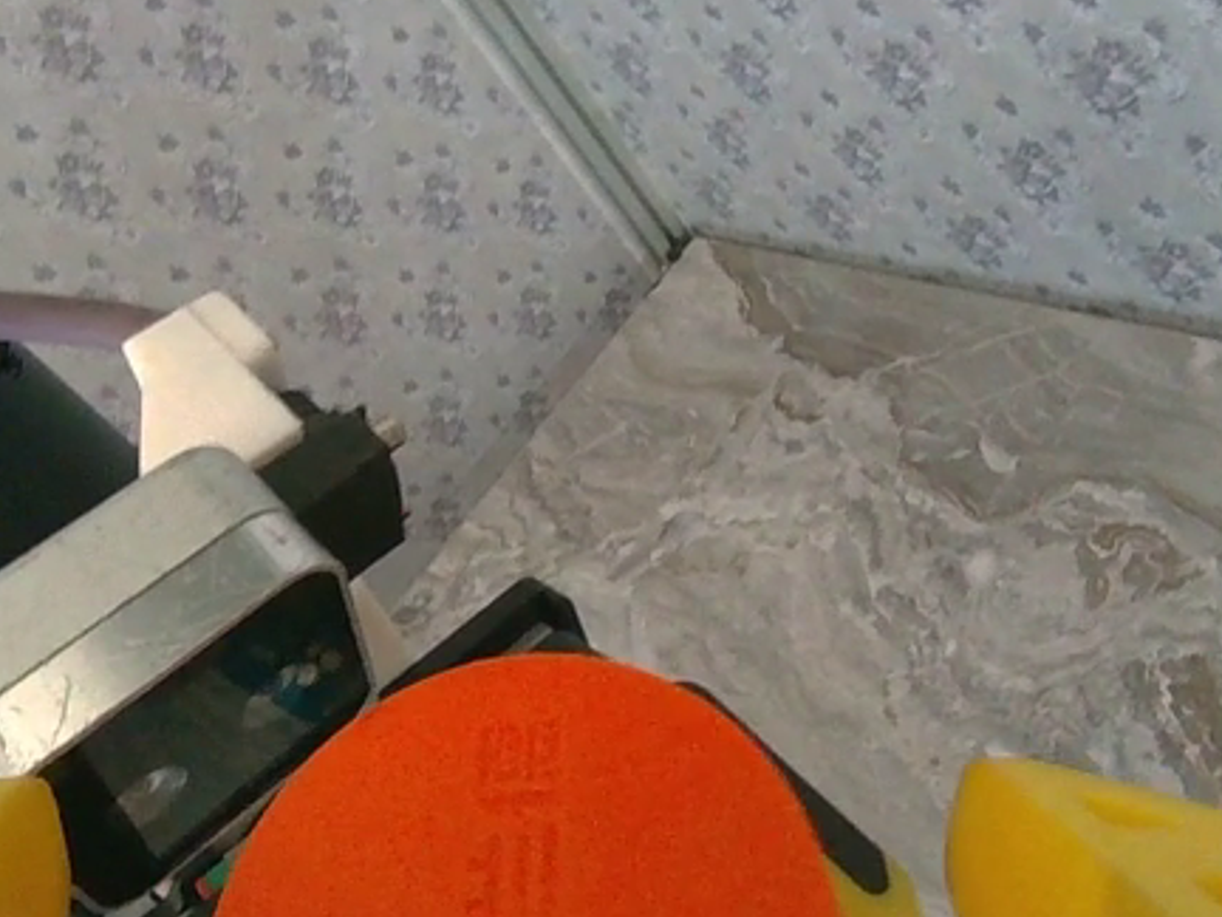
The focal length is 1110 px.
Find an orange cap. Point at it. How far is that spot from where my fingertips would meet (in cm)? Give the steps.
Where the fingertips would meet: pixel (505, 821), depth ≈ 9.3 cm
Orange cap: pixel (541, 870), depth ≈ 7.9 cm
Forward = object depth − fingertip depth = 7.9 − 9.3 = -1.4 cm
Right of the fingertips ≈ 0.2 cm
Down from the fingertips ≈ -0.2 cm
Straight-line distance = √(forward² + right² + down²) = √((-1.4)² + 0.2² + (-0.2)²) = 1.4 cm
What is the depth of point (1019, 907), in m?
0.08
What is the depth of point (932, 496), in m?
0.61
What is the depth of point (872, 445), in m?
0.66
